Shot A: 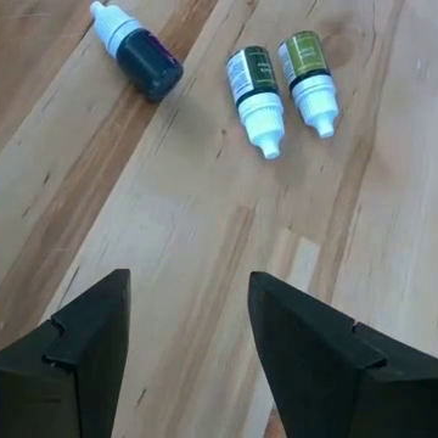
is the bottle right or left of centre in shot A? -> left
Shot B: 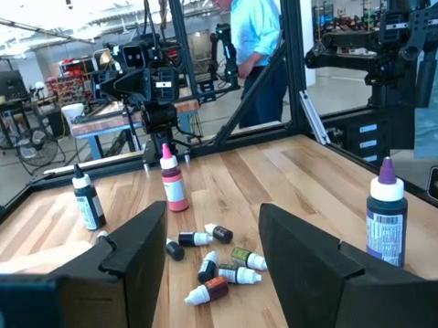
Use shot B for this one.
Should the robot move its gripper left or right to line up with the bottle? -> right
